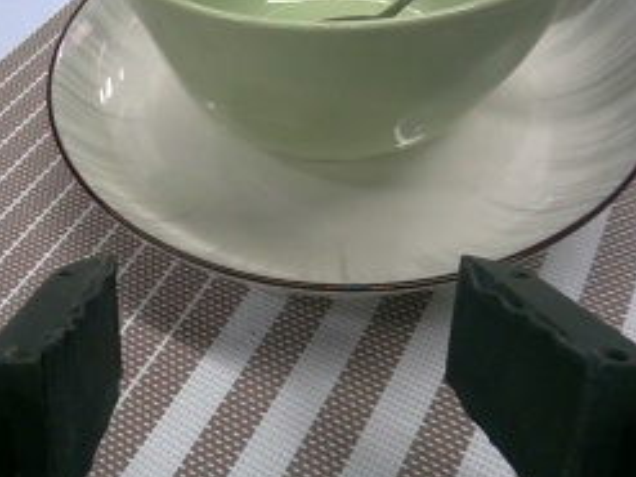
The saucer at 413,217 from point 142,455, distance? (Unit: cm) 9.7 cm
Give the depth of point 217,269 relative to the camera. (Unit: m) 0.126 m
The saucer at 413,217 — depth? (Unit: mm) 165 mm
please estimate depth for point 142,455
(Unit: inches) 5.2 in
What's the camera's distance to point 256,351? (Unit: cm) 14.7 cm
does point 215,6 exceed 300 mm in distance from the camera no
